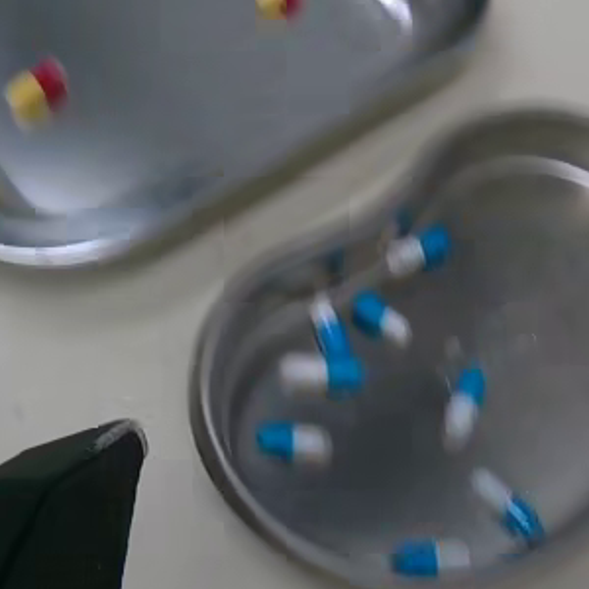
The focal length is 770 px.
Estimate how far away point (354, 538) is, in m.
0.208
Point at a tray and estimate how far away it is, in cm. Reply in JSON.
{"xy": [574, 220], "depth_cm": 25.4}
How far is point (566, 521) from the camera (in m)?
0.219
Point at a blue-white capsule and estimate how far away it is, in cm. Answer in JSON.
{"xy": [513, 513], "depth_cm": 21.4}
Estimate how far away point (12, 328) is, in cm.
22.8
